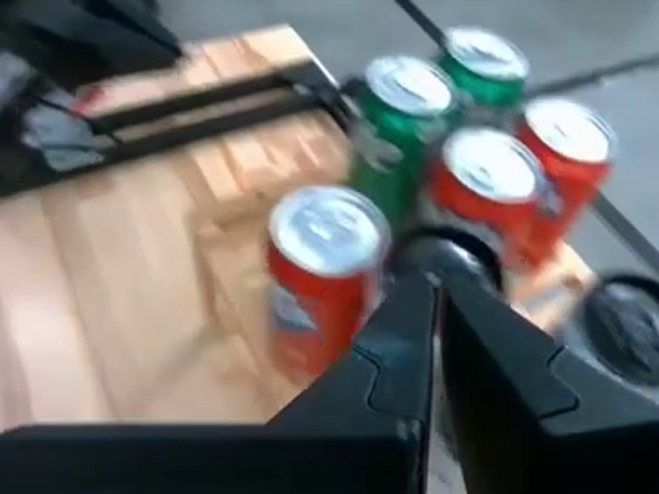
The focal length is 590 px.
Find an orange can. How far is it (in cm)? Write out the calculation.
Position in the image: (480, 199)
Opposite edges: (432, 173), (537, 212)
Span in pixels = √((537 − 432)² + (212 − 173)²) = 112 px
True span ≈ 6.3 cm
Depth = focal length × true span ÷ span in pixels = 590 × 6.3 ÷ 112 = 33.2 cm
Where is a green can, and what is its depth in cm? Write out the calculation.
Position in the image: (486, 64)
Opposite edges: (444, 71), (523, 81)
Span in pixels = √((523 − 444)² + (81 − 71)²) = 80 px
True span ≈ 5.4 cm
Depth = focal length × true span ÷ span in pixels = 590 × 5.4 ÷ 80 = 39.8 cm
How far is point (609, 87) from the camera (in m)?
2.34
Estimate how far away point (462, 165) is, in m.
0.33
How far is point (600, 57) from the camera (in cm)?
247.2
